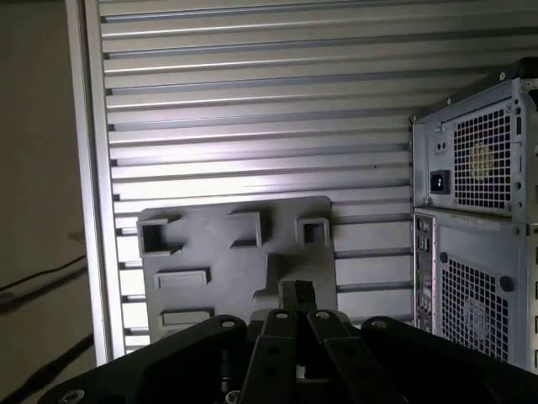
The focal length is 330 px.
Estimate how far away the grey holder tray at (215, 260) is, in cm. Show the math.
Real size ≈ 21.5 cm
Opposite edges: (144, 276), (333, 255)
Apparent size = √((333 - 144)² + (276 - 255)²) = 190 px
Distance from the camera = focal length · real size / apparent size = 330 · 21.5 / 190 = 37.3 cm
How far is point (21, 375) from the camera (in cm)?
121.1
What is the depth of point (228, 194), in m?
0.377
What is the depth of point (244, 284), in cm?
37.6
